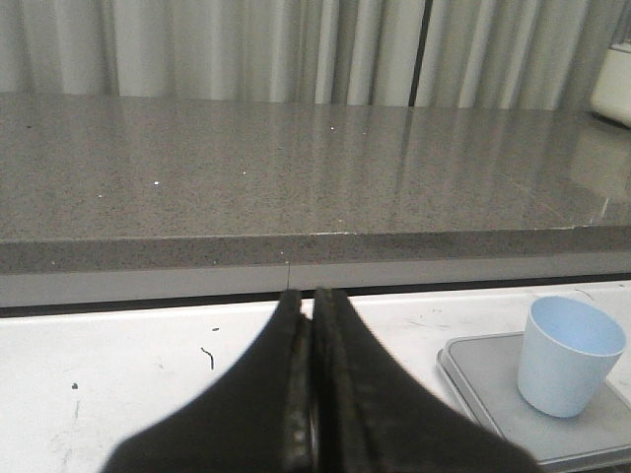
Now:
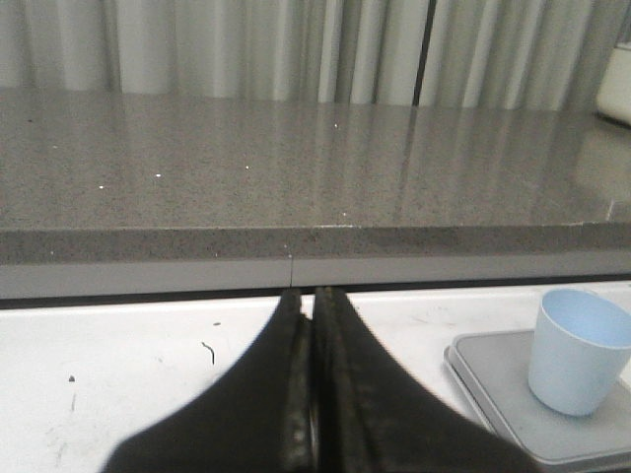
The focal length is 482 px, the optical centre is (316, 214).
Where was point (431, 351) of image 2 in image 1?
[424, 353]
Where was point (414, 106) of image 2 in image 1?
[410, 107]
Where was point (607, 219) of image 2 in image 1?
[599, 222]
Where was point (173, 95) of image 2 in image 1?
[170, 97]
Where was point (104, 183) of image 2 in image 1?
[103, 192]
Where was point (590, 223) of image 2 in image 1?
[581, 226]
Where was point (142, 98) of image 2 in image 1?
[140, 101]
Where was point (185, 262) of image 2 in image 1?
[184, 269]
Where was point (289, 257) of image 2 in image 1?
[286, 263]
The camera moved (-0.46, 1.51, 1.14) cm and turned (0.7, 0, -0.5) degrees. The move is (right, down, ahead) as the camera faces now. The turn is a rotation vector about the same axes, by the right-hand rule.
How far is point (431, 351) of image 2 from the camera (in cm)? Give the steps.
Match in image 1: (424, 353)
Lens distortion: small
Without the rotation = (424, 353) rotated by (-0.7, 0, 0.5) degrees = (423, 360)
Parallax in y = 360 − 351 = 9 px, too small to triangulate
Depth ≈ 51.8 cm
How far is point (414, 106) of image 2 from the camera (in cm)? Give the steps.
Match in image 1: (410, 107)
Lens distortion: small
Without the rotation = (410, 107) rotated by (-0.7, 0, 0.5) degrees = (411, 114)
Parallax in y = 114 − 106 = 8 px, too small to triangulate
Depth ≈ 119.8 cm
